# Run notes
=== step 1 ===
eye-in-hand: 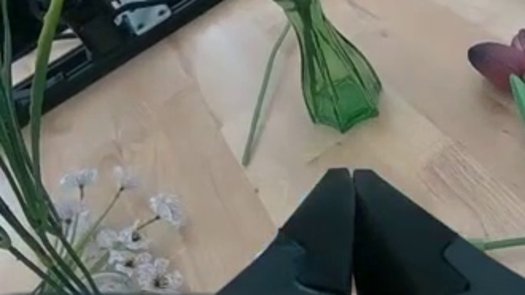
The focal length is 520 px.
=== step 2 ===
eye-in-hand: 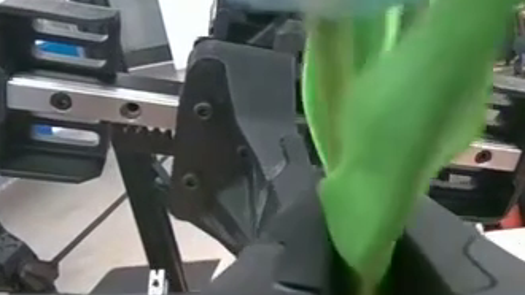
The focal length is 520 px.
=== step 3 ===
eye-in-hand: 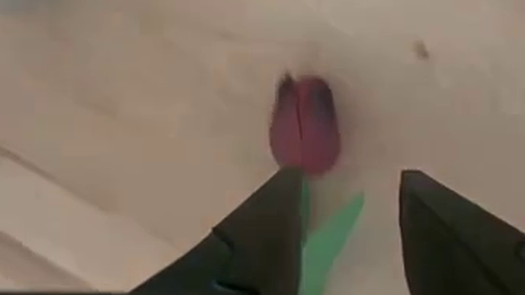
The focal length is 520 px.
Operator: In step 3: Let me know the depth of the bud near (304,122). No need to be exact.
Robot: 225 millimeters, roughly.
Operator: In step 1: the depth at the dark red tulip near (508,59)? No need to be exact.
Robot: 348 millimeters.
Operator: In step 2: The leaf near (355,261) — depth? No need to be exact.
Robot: 76 millimeters.
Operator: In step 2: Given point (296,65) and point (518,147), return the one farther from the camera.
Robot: Point (518,147) is the more distant one.
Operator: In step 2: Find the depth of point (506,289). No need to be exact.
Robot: Roughly 58 millimeters.
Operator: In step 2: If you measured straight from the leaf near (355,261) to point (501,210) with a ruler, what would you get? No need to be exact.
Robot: About 140 millimeters apart.
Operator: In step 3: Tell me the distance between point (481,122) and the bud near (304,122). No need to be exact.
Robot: Looks like 85 millimeters.
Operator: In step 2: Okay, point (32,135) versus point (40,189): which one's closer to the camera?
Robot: Closer: point (32,135)
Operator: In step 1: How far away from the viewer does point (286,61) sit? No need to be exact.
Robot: 508 millimeters from the camera.
